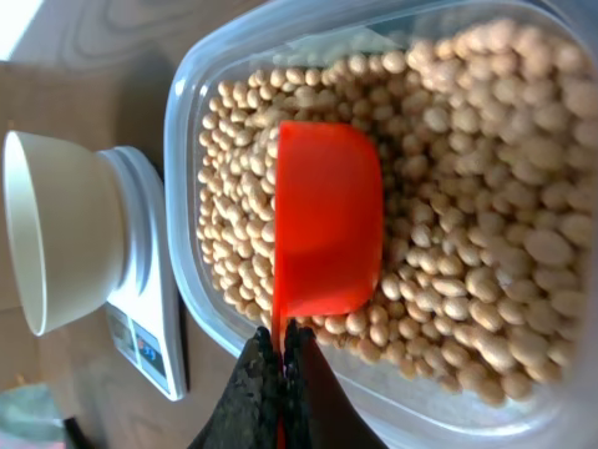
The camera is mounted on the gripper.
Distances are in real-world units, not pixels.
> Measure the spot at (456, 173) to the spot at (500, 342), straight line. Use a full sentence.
Measured in 3D, the distance from the spot at (456, 173) to the spot at (500, 342) is 4.1 centimetres.
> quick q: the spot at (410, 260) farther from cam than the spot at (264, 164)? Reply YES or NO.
NO.
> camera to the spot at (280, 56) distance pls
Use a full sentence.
The photo places the spot at (280, 56) at a depth of 13.5 centimetres.
